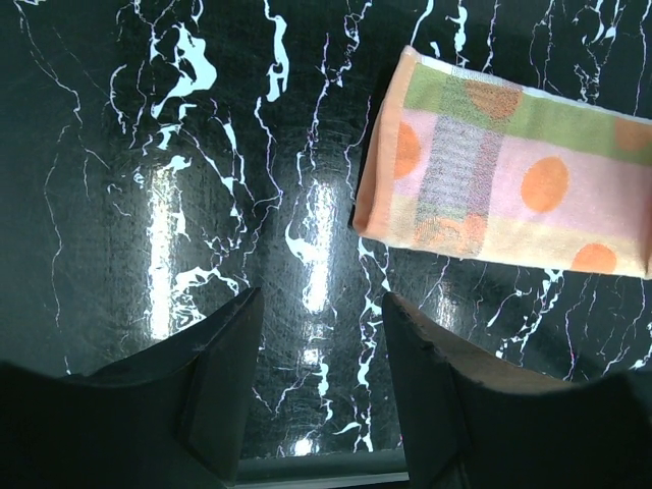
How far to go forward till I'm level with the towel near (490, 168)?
about 156 millimetres
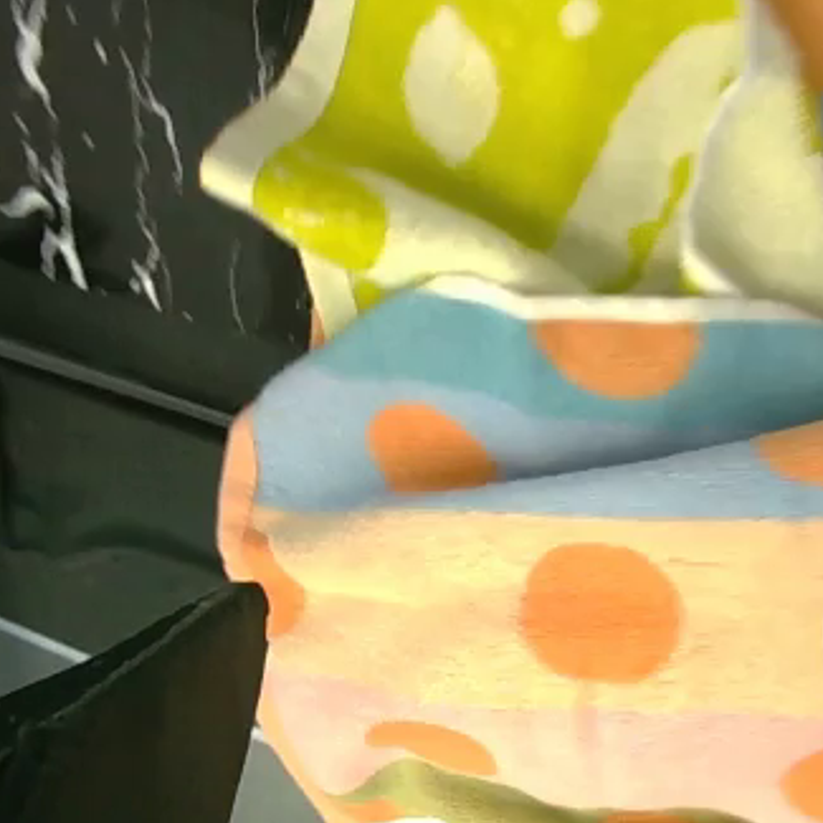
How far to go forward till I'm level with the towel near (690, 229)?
about 126 millimetres
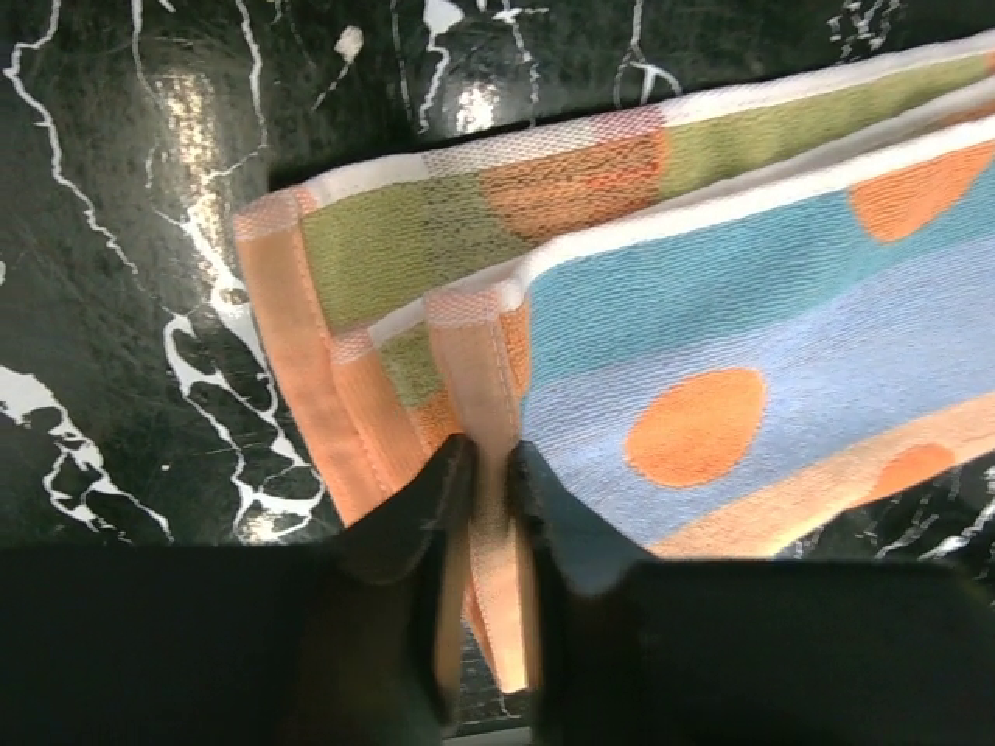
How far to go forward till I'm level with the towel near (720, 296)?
about 36 millimetres
